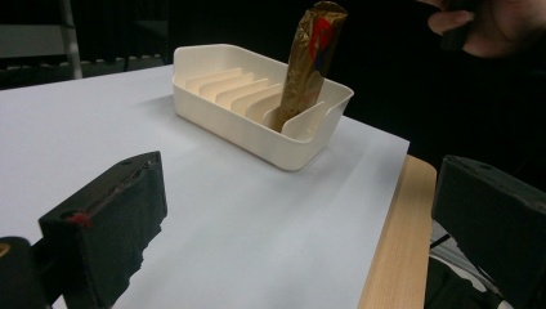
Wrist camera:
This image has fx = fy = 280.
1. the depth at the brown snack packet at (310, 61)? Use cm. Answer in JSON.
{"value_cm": 32.5}
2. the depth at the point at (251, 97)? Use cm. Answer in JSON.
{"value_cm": 38.3}
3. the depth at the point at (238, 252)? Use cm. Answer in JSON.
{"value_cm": 23.7}
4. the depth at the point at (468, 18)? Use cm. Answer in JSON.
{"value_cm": 29.2}
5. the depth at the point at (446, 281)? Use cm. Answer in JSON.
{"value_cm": 32.4}
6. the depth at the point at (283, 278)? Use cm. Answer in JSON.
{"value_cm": 22.6}
